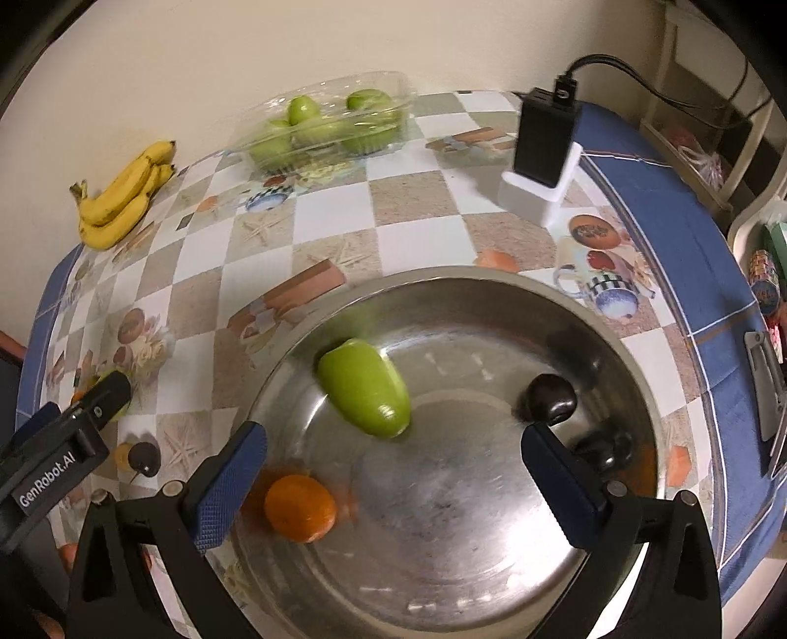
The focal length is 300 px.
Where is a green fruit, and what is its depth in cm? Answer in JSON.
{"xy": [362, 382], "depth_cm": 14.3}
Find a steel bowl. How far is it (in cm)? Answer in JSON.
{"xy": [446, 537], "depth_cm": 13.5}
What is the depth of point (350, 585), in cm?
12.7
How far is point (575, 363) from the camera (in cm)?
15.0
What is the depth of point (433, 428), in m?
0.160
